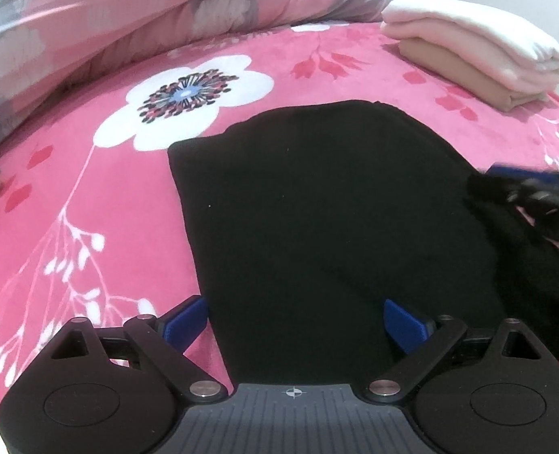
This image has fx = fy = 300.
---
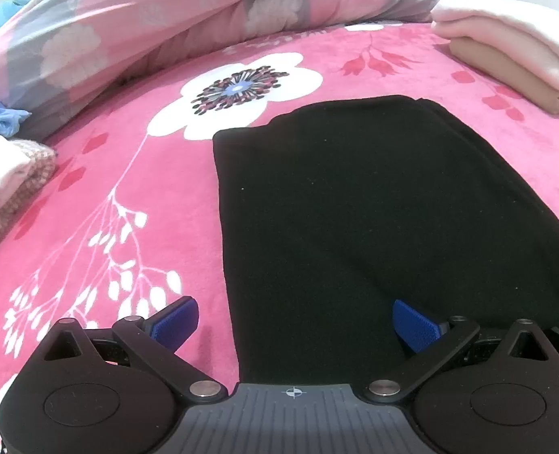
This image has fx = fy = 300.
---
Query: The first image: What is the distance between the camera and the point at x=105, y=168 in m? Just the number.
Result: 0.283
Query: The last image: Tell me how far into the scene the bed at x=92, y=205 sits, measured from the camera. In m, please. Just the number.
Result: 0.285
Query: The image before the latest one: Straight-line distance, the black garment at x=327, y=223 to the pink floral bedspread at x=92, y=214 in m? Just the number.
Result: 0.204
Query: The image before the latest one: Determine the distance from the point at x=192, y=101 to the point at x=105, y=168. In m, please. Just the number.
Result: 0.140
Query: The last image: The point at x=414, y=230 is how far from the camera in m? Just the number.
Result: 0.168
